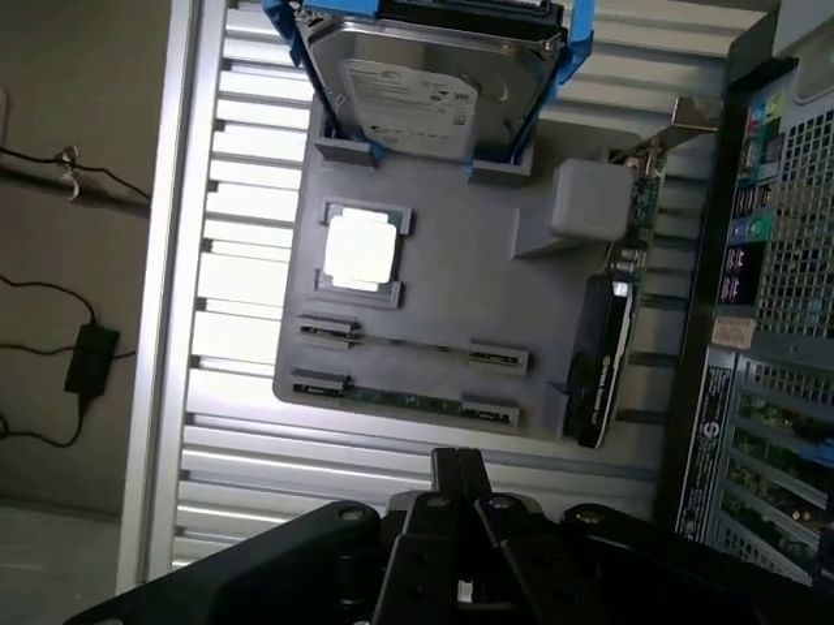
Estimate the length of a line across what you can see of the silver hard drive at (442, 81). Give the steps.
Physical span: about 10.4 cm
Edge pixels: (315, 78), (551, 84)
Span in pixels = sqrt((551 - 315)^2 + (84 - 78)^2) = 236 px
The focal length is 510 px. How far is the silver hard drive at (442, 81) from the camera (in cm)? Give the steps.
Distance = focal length * physical span / span in pixels = 510 * 10.4 / 236 = 22.5 cm
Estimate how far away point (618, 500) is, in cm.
34.7
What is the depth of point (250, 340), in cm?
34.8
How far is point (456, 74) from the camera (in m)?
0.208
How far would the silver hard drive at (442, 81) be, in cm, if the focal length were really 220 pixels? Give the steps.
Distance = focal length * physical span / span in pixels = 220 * 10.4 / 236 = 9.7 cm
